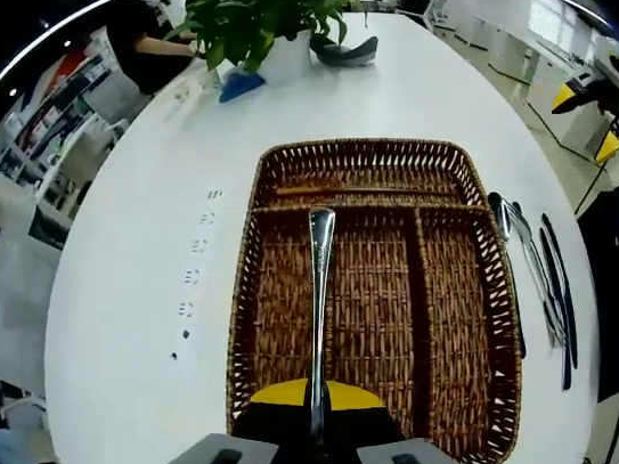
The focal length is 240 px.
the spot at (233, 334) camera range (millimeters): 180
distance camera to the spot at (451, 185) (millimeters): 264
Distance (the wicker tray @ (271, 162), the spot at (451, 185)) (millimeters): 229
viewer distance to the spot at (454, 172) (millimeters): 266
camera range to the wicker tray @ (271, 162) (millimeters): 289
viewer distance to the spot at (250, 67) (millimeters): 406
